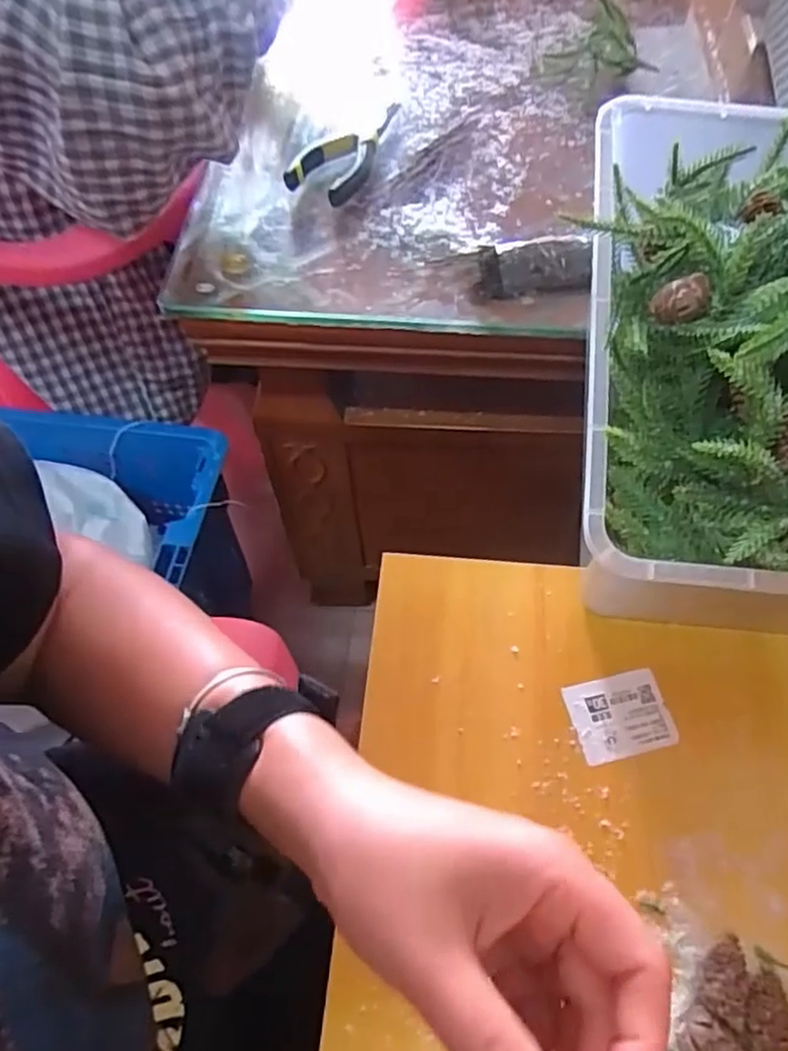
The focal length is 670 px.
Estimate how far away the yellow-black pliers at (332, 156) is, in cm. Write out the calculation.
Opposite edges: (284, 172), (398, 114)
True size across the view ≈ 11.6 cm
Apparent size = sqrt((398 - 284)^2 + (172 - 114)^2) = 128 px
Distance from the camera = focal length * true size / apparent size = 670 * 11.6 / 128 = 60.7 cm
